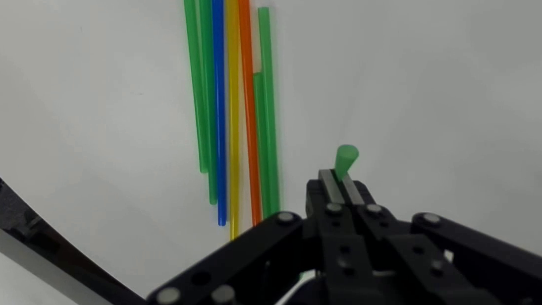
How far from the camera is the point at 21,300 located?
19.32 inches

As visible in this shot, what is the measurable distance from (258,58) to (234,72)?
0.071ft

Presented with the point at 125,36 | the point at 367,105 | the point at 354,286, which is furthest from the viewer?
the point at 125,36

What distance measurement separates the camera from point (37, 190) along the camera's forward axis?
397 millimetres

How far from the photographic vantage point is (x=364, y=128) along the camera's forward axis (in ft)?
0.835

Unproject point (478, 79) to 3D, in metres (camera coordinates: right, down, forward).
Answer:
(0.133, -0.047, 0.218)

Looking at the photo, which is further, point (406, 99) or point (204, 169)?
point (204, 169)

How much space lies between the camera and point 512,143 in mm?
233

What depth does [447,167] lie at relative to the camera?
25.3 centimetres

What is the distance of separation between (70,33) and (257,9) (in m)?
0.164

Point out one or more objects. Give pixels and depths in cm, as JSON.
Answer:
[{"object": "orange straw", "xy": [248, 112], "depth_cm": 26.8}, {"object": "blue straw", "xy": [220, 122], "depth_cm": 27.9}]

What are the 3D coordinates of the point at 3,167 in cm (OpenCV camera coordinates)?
(-31.1, 1.7, 39.2)

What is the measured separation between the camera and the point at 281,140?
277mm

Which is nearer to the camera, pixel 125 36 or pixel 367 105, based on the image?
pixel 367 105

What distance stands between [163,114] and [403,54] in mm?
197

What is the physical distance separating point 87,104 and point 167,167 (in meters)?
0.092

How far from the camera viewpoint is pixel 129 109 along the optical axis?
30.3cm

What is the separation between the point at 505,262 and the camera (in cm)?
9.8
